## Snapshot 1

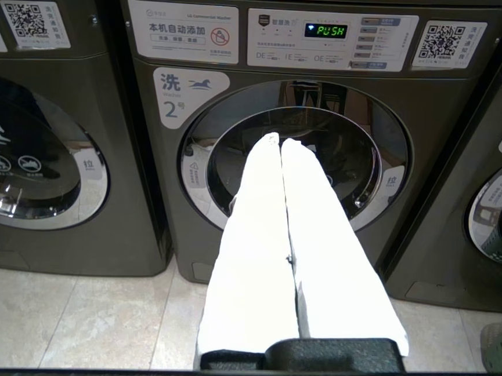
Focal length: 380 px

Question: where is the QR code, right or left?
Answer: Left

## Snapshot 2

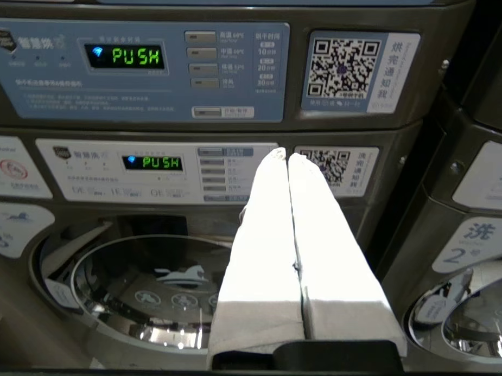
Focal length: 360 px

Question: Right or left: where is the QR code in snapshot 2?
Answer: Right

